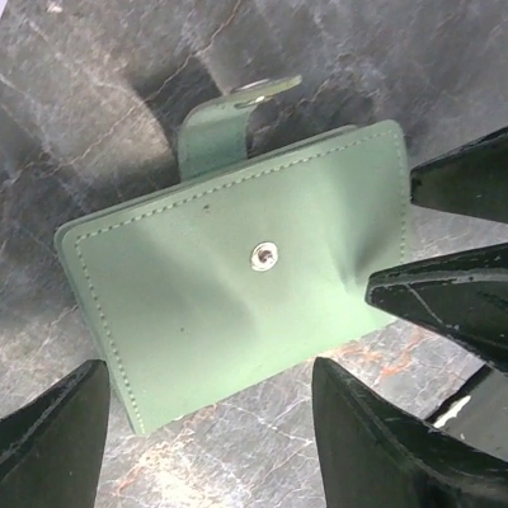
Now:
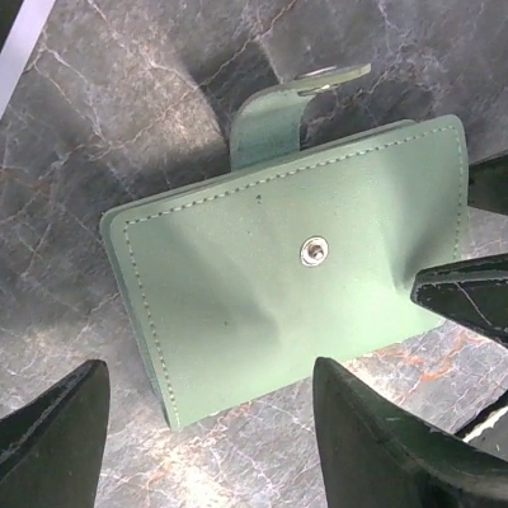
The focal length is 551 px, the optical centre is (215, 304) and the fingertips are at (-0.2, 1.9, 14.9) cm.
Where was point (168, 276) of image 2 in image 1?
[123, 286]
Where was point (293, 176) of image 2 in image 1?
[239, 185]
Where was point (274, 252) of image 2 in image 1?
[225, 258]
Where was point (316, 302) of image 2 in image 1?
[270, 306]
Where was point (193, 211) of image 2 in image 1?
[144, 223]
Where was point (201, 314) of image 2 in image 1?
[158, 322]
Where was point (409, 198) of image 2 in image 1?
[353, 202]
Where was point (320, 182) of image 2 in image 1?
[267, 189]
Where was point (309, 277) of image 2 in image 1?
[260, 282]
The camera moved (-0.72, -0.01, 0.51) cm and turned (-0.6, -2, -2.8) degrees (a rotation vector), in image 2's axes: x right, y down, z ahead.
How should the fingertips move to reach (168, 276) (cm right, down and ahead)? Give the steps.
Match in image 1: (123, 286)
Lens distortion: small
Corrected for the turn = (123, 286) rotated by (0.6, 2, 2.8) degrees = (144, 276)
Disparity in x = 144 - 168 = -24 px
Pixels from centre = 144 - 215 = -71 px
Depth = (focal length * move right - pixels from centre * move ahead) / disparity = (551 * (-0.72) - (-71) * 0.51) / (-24) = (-396.72 - (-36.21)) / (-24) = -360.51 / (-24) = 15.0 cm
Right of the camera = (x - centre x) * depth / focal length = (168 - 215) * 15.0 / 551 = -1.3 cm
Down from the camera = (y - centre y) * depth / focal length = (276 - 304) * 15.0 / 551 = -0.8 cm
From the fingertips = (right, down, depth) - fingertips = (-1.3, -0.8, 15.0) - (-0.2, 1.9, 14.9) = (-1.1, -2.7, 0.1) cm
If I closed now, would that point be between the fingertips? no
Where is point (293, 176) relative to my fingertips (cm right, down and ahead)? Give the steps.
Match in image 1: (239, 185)
Lens distortion: small
Corrected for the turn = (239, 185) rotated by (0.6, 2, 2.8) degrees = (264, 180)
Disparity in x = 264 - 293 = -29 px
Pixels from centre = 264 - 215 = 49 px
Depth = (focal length * move right - pixels from centre * move ahead) / disparity = (551 * (-0.72) - 49 * 0.51) / (-29) = (-396.72 - 24.99) / (-29) = -421.71 / (-29) = 14.5 cm
Right of the camera = (x - centre x) * depth / focal length = (293 - 215) * 14.5 / 551 = 2.1 cm
Down from the camera = (y - centre y) * depth / focal length = (176 - 304) * 14.5 / 551 = -3.4 cm
From the fingertips = (right, down, depth) - fingertips = (2.1, -3.4, 14.5) - (-0.2, 1.9, 14.9) = (2.3, -5.3, -0.4) cm
If I closed now, would that point be between the fingertips? no
